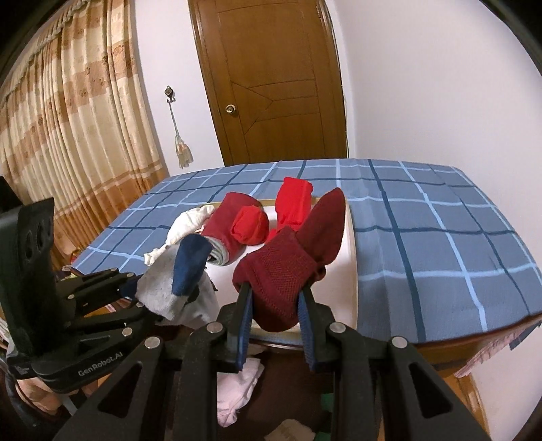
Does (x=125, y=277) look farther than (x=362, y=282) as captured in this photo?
No

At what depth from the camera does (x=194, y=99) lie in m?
0.99

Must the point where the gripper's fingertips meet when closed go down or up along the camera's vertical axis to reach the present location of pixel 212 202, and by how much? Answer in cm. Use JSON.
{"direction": "up", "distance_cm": 10.6}

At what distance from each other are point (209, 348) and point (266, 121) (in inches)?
48.24

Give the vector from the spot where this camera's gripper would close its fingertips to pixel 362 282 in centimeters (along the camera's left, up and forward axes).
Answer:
(-9.9, -1.7, 8.4)

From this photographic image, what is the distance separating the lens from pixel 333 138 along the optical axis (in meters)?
1.14

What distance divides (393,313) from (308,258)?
0.430ft

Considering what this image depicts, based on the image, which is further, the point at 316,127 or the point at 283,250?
the point at 316,127

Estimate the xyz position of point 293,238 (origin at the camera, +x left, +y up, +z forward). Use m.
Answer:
(-0.012, -0.002, 0.116)

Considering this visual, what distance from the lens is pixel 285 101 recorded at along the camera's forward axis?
39.88 inches

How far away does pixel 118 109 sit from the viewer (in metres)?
0.81

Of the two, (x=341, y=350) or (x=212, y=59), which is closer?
(x=341, y=350)

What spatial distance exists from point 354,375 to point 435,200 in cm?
40.2

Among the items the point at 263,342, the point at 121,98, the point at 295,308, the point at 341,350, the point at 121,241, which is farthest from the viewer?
the point at 121,98

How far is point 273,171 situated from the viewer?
52.4 cm

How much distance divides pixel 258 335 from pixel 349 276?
118 mm

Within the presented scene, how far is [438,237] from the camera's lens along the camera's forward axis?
23.5 cm

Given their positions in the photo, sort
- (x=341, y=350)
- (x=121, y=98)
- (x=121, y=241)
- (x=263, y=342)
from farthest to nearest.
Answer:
1. (x=121, y=98)
2. (x=121, y=241)
3. (x=263, y=342)
4. (x=341, y=350)

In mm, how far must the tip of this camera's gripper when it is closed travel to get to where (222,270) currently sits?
155

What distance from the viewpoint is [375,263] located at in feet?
0.75

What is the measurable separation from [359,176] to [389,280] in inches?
11.46

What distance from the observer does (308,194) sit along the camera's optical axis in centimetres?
30.1

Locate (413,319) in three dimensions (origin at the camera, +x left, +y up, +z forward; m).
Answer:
(-0.137, -0.082, 0.158)

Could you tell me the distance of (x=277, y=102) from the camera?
1.01 metres

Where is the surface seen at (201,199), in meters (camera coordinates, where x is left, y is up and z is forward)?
(0.165, 0.082, 0.469)

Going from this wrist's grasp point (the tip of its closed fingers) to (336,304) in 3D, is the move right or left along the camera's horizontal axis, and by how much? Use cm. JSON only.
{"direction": "right", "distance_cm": 6.5}

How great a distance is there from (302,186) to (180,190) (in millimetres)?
405
